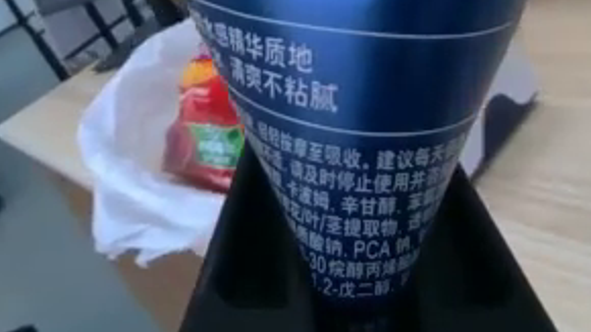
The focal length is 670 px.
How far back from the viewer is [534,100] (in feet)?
1.560

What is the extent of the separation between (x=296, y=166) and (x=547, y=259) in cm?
32.1

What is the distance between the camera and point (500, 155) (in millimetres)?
445

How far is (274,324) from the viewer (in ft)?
0.262

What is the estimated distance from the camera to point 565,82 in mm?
476

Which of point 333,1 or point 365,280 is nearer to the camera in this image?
point 333,1

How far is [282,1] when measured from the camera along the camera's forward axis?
6.0 cm

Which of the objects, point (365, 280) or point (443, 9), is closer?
point (443, 9)

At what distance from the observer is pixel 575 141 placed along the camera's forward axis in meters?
0.422

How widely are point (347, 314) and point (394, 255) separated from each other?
1.2 centimetres

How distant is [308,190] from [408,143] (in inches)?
0.51

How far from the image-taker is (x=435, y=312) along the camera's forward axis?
0.082 meters

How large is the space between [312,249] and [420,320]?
16 millimetres

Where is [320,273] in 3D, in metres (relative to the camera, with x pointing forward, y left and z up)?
(0.084, -0.003, -0.014)

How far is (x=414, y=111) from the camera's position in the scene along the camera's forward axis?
6.6 cm

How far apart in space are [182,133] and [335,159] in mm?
513

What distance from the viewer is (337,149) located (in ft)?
0.229

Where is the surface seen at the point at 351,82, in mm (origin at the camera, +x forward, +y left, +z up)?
(64, -5, 8)

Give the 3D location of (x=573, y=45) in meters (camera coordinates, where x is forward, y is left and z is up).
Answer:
(0.507, -0.211, 0.091)

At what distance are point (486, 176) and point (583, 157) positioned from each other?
0.199ft
